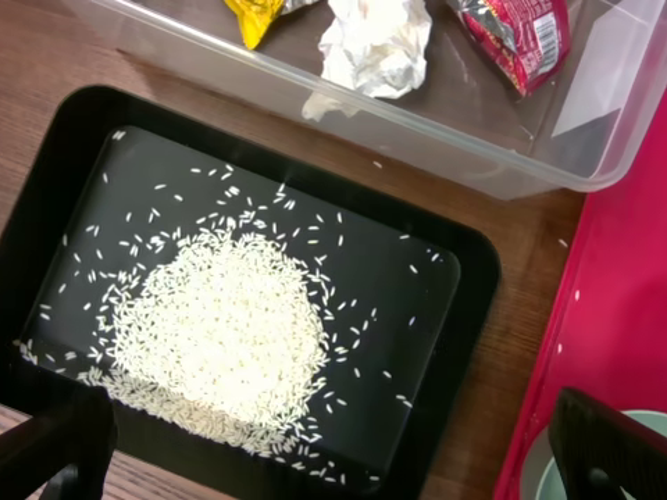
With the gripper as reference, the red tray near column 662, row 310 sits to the right.
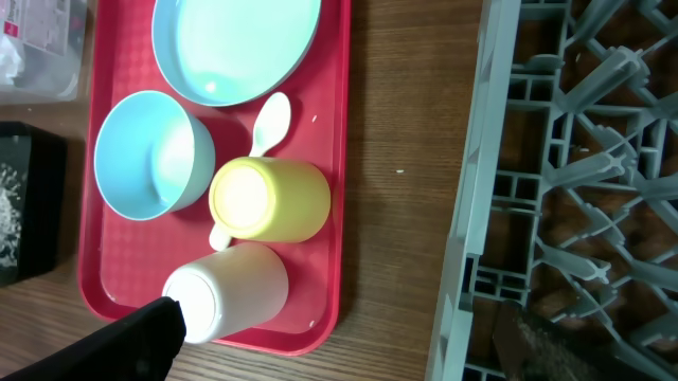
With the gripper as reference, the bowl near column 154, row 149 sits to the left.
